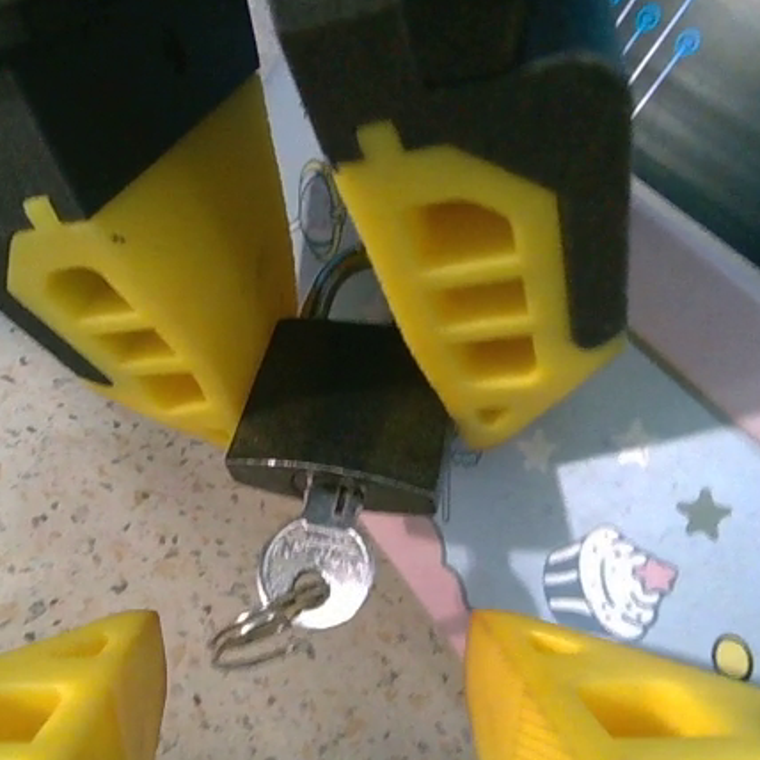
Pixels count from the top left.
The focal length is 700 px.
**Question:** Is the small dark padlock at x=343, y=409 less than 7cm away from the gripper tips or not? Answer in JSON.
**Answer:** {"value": true}

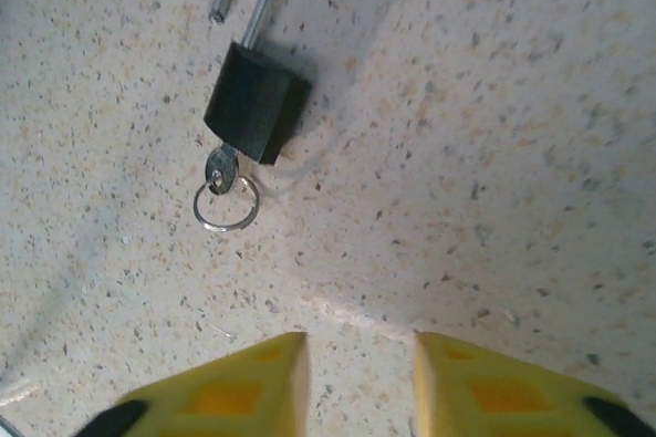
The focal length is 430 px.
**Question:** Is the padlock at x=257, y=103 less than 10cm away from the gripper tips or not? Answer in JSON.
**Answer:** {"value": true}

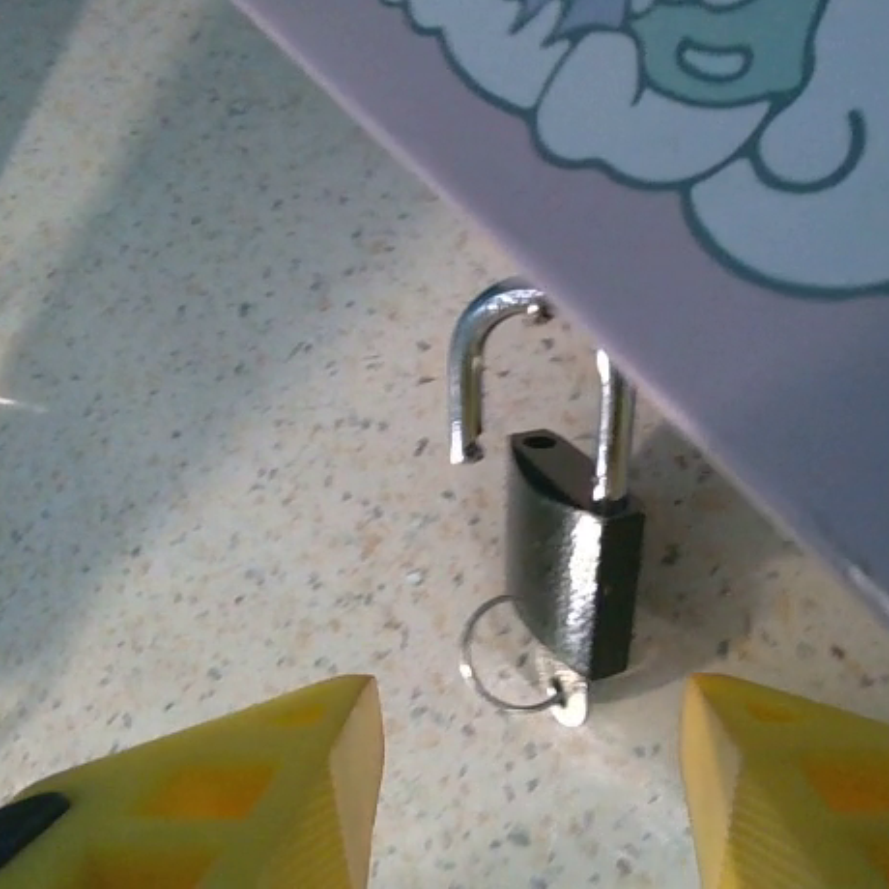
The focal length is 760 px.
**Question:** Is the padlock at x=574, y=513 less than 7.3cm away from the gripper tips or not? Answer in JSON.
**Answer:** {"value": true}

